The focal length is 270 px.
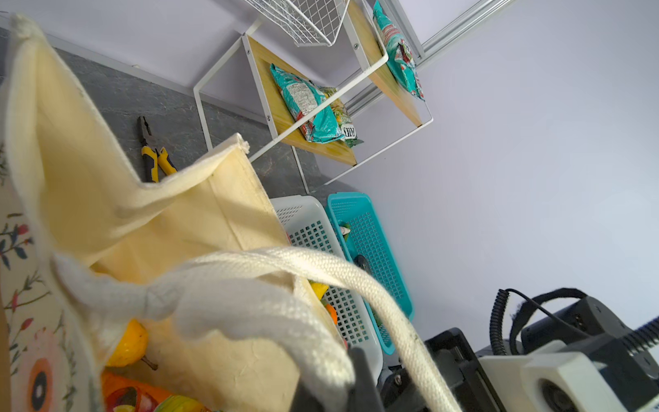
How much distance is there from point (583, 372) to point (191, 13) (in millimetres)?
602

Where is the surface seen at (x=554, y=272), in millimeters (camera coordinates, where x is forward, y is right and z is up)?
(634, 516, -144)

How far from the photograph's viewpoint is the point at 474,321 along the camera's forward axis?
715 mm

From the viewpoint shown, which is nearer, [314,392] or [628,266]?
[314,392]

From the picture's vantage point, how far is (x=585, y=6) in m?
0.61

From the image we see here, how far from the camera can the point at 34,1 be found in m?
0.36

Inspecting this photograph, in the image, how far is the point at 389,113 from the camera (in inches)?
32.89

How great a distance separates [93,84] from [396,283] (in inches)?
30.00

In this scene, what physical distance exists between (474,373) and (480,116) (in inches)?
26.85

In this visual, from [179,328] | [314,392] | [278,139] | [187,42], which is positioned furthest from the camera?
[187,42]

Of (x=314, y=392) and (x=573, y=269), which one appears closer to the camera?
(x=314, y=392)

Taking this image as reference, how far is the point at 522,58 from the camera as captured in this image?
670mm

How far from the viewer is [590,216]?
23.78 inches

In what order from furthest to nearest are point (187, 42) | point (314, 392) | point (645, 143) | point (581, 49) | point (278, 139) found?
point (581, 49), point (645, 143), point (187, 42), point (278, 139), point (314, 392)

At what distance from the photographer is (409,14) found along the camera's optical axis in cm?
63.0

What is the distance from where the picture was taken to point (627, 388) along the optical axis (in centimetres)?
12.5

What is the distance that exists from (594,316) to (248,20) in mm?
601

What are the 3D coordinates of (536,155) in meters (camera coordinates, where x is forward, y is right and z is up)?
(0.655, 0.488, 0.111)

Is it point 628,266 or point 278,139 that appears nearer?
point 278,139

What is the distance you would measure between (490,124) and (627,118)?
9.78 inches

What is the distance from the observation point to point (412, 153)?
799 mm

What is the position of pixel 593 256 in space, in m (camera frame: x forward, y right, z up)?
(0.600, 0.575, -0.102)

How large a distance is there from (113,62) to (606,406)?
646mm
